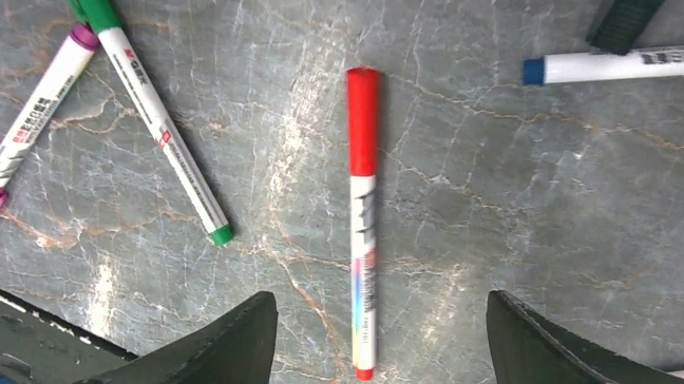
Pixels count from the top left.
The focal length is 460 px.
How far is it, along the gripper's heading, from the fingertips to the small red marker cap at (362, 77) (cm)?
7.9 centimetres.
